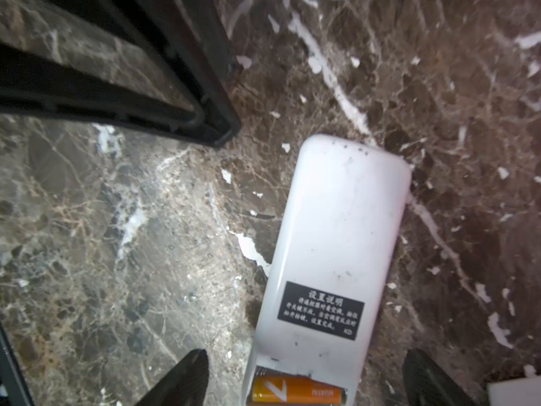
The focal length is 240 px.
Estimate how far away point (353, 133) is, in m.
0.13
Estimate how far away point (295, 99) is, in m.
0.12
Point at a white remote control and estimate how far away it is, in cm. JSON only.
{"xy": [338, 240], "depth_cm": 11.0}
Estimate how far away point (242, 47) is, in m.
0.12
